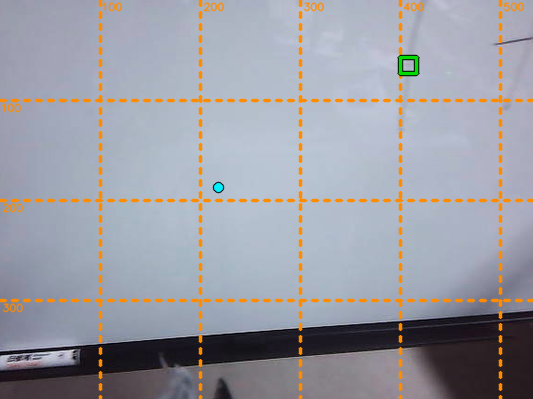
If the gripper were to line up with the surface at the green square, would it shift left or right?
Right
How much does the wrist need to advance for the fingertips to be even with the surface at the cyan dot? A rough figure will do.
28 centimetres
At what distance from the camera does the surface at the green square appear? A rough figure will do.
35 centimetres
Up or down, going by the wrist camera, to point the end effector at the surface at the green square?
Up
